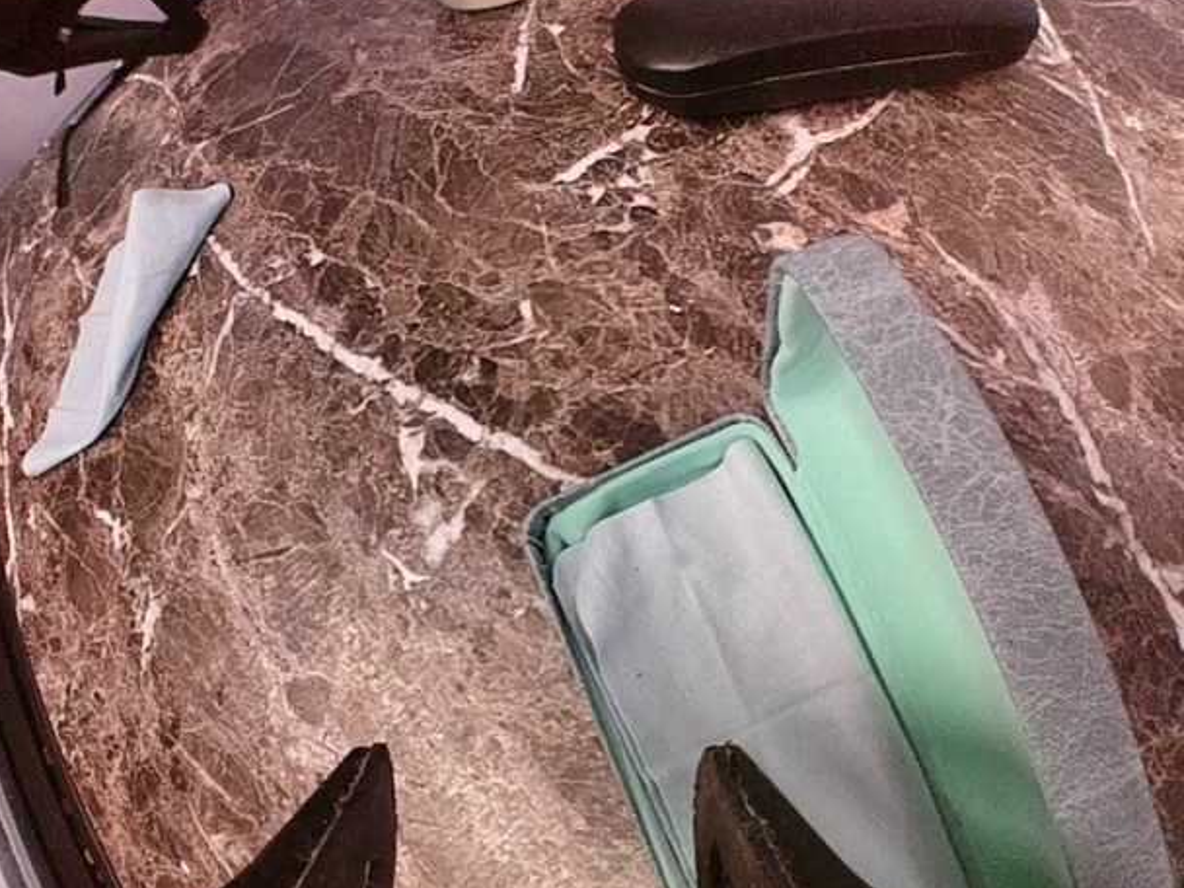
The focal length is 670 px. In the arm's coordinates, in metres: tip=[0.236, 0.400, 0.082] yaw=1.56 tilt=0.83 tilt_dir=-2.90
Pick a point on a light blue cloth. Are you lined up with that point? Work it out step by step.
Light blue cloth: at (168, 221)
Spot straight below the gripper: (609, 744)
Error right in the picture ≈ -0.189 m
Error up in the picture ≈ 0.198 m
Picture right, in the arm's axes = (cos(yaw), sin(yaw)) = (cos(1.56), sin(1.56)) = (0.011, 1.000)
Picture up, in the arm's axes = (-sin(yaw), cos(yaw)) = (-1.000, 0.011)
Move = error right × picture right + error up × picture up = -0.189 × (0.011, 1.000) + 0.198 × (-1.000, 0.011) = (-0.200, -0.187) m
Goal = tip + move = (0.236, 0.400) + (-0.200, -0.187) = (0.036, 0.213) m
Distance to move = √((-0.200)² + (-0.187)²) = 0.274 m
Lined up (within 0.02 m)? 0.274 ≥ 0.02, so no
